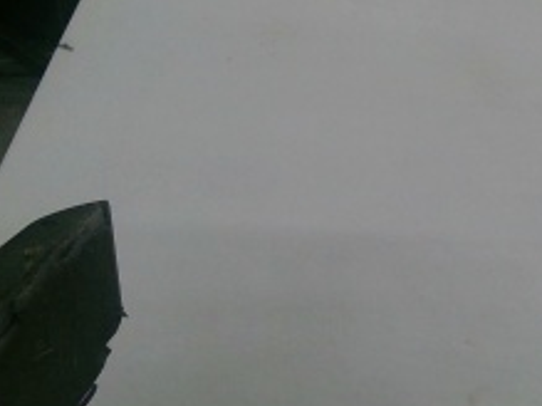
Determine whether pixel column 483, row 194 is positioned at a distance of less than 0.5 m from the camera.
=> Yes
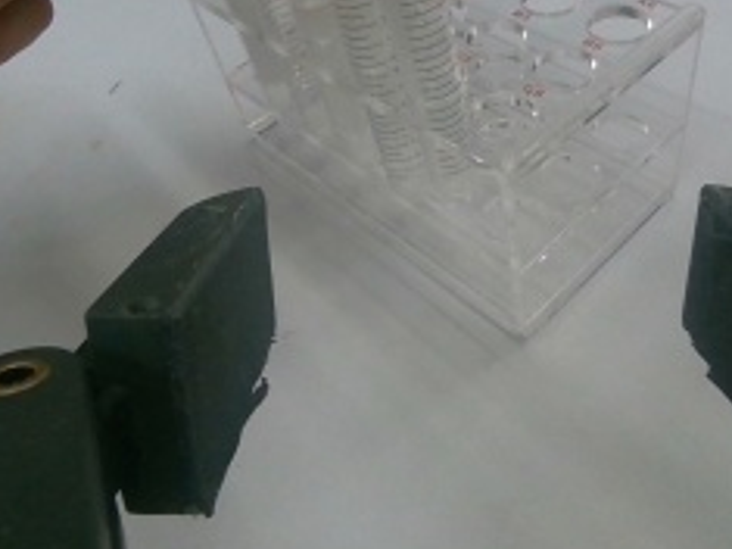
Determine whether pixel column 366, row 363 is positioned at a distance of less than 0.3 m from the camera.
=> Yes
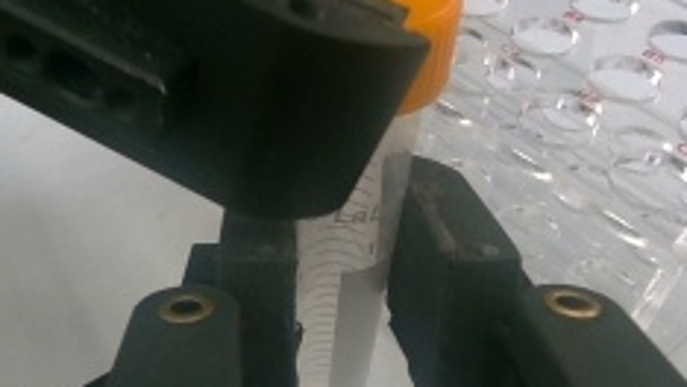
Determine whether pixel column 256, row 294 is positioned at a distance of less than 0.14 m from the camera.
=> Yes
